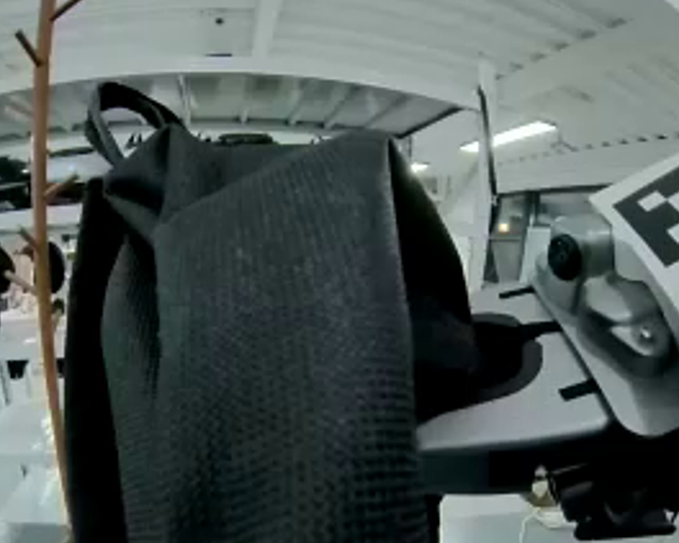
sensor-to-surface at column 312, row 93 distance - 1.42 m.
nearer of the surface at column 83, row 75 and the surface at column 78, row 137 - The surface at column 83, row 75.
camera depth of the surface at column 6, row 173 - 1.06 m.
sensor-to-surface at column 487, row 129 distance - 1.40 m.
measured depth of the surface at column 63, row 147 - 1.49 m.
